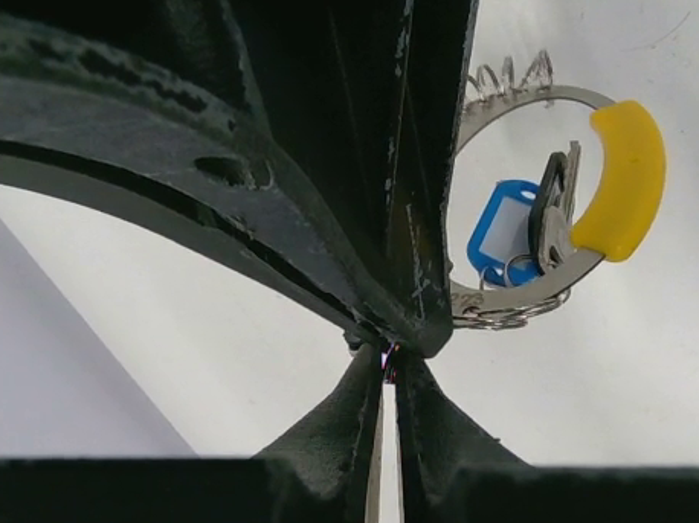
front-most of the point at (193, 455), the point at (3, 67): The point at (3, 67)
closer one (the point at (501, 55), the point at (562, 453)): The point at (501, 55)
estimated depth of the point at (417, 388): 11 centimetres
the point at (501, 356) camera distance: 41 centimetres
